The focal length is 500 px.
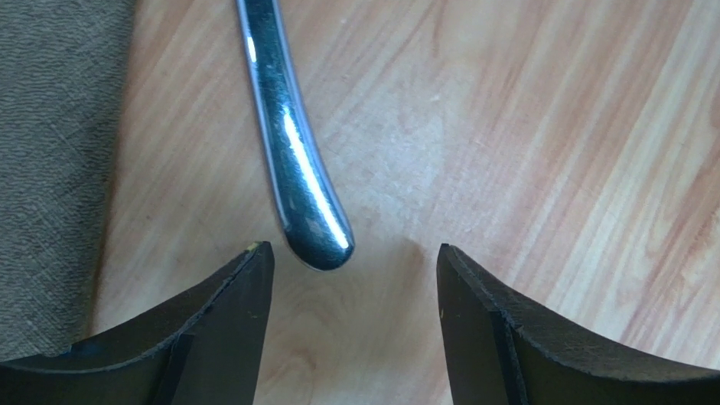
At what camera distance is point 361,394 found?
161mm

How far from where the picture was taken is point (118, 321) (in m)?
0.147

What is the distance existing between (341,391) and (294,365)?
18 mm

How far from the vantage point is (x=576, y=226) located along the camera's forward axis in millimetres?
174

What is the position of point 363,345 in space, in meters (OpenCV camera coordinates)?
(0.001, 0.046, 0.161)

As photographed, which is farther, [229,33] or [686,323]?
[686,323]

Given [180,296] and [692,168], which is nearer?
[180,296]

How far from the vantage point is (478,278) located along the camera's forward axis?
0.114 m

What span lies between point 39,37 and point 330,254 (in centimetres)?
10.4

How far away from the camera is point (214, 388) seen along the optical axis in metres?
0.092

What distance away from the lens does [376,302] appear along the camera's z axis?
161mm

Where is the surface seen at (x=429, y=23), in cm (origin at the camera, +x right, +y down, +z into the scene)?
(2.3, -5.9, 16.2)

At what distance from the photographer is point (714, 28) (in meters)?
0.182

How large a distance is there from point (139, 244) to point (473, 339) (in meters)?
0.101

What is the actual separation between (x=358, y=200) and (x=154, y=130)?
6.5 cm

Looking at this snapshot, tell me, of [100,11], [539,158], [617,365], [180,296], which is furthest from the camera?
[539,158]

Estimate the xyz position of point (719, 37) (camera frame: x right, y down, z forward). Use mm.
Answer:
(133, -61, 182)

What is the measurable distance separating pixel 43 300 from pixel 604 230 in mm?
179

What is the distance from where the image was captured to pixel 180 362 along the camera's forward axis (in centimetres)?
7.4

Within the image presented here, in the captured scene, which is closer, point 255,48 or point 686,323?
point 255,48

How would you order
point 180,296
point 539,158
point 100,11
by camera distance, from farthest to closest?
point 539,158 > point 100,11 > point 180,296

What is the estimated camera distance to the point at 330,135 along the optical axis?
0.516 feet

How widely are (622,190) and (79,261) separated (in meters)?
0.177
